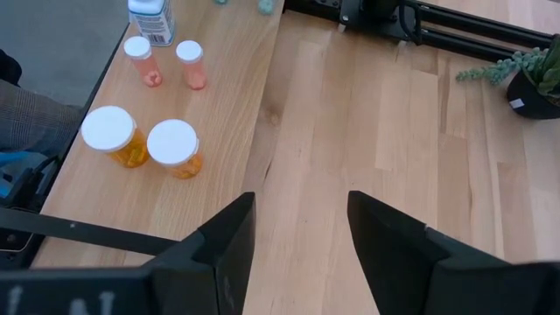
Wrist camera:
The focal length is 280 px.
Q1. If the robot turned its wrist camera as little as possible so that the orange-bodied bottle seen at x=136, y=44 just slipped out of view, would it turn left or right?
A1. right

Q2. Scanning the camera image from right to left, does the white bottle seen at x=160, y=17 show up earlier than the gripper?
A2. no

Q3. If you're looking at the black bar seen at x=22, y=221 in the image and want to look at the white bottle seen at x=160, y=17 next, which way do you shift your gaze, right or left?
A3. right

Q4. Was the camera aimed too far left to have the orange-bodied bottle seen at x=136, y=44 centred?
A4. no

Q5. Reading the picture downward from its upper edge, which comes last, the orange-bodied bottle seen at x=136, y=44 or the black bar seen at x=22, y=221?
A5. the black bar

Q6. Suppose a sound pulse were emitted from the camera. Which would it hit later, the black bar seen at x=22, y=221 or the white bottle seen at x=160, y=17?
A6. the white bottle

